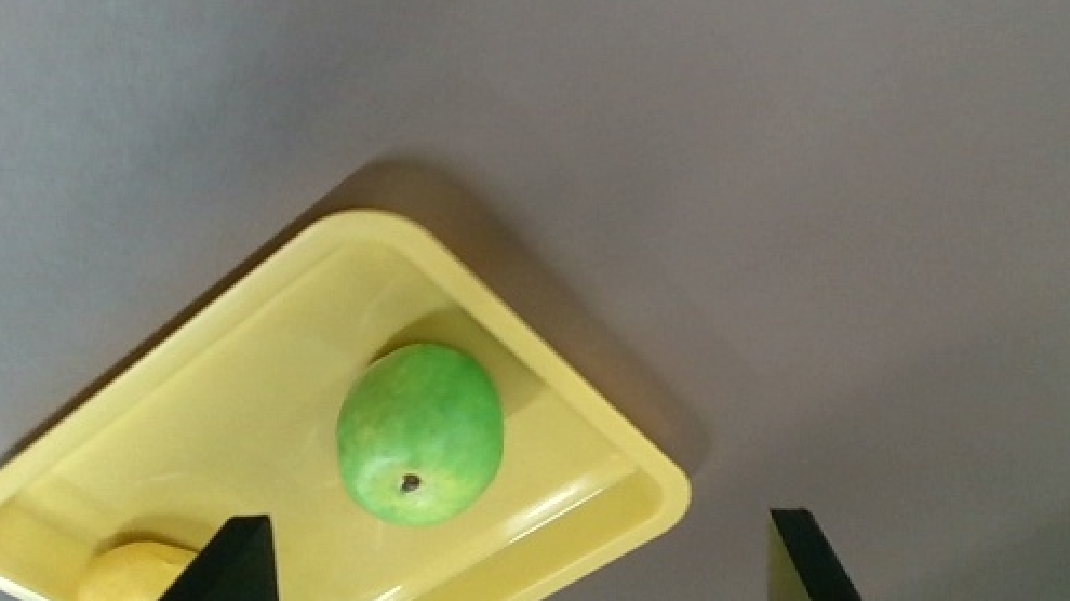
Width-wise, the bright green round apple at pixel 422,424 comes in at 7.5 cm.
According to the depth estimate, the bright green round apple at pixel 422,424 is 37.0 cm from the camera.
